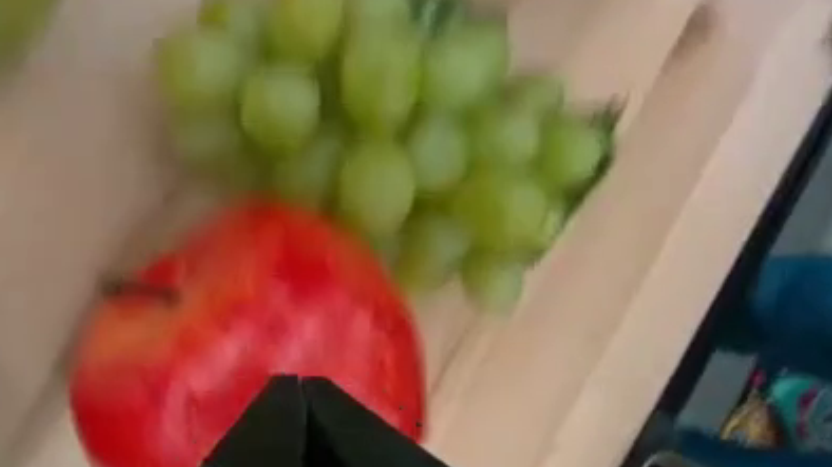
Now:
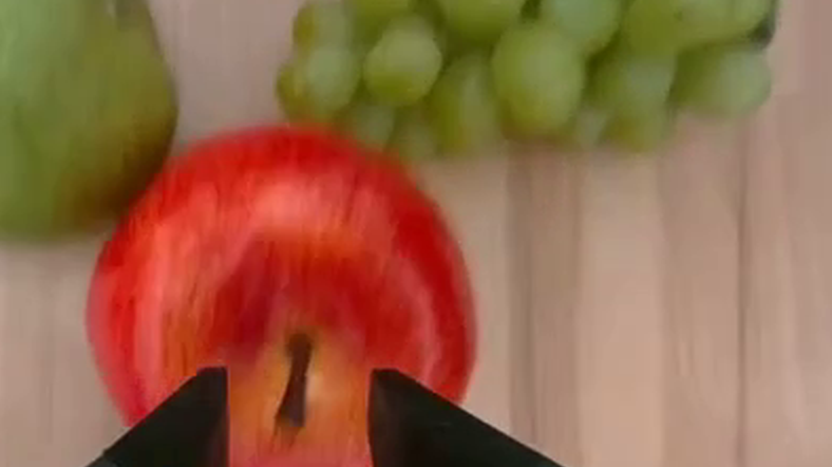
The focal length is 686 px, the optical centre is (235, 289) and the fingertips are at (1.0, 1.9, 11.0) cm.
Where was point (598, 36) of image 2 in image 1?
[436, 188]
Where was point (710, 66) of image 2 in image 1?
[494, 264]
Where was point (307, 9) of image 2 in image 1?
out of view
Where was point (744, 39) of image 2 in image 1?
[525, 256]
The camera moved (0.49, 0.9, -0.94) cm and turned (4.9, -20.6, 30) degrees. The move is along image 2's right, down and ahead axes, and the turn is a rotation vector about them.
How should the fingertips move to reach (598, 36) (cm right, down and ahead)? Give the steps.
Match in image 1: (436, 188)
Lens distortion: small
Corrected for the turn = (436, 188) rotated by (-4.9, 20.6, -30) degrees = (649, 63)
Shift in x = 649 − 598 = 51 px
Pixels from centre = 649 − 235 = 414 px
Depth = (focal length × move right − pixels from centre × move ahead) / shift = (686 × 0.49 − 414 × (-0.94)) / 51 = (336.14 − (-389.16)) / 51 = 725.3 / 51 = 14.2 cm
Right of the camera = (x − centre x) × depth / focal length = (598 − 235) × 14.2 / 686 = 7.5 cm
Down from the camera = (y − centre y) × depth / focal length = (36 − 289) × 14.2 / 686 = -5.2 cm
From the fingertips = (right, down, depth) − fingertips = (7.5, -5.2, 14.2) − (1.0, 1.9, 11.0) = (6.5, -7.1, 3.2) cm
Is that point where the fingertips would close? no
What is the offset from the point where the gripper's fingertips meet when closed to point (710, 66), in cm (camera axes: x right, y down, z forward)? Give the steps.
Match in image 1: (494, 264)
Lens distortion: too large to triangulate
Depth ≈ 15.4 cm
Right of the camera ≈ 10.8 cm
Down from the camera ≈ -5.1 cm
From the fingertips = (right, down, depth) − fingertips = (10.8, -5.1, 15.4) − (1.0, 1.9, 11.0) = (9.8, -7.0, 4.4) cm
Is that point where the fingertips would close? no
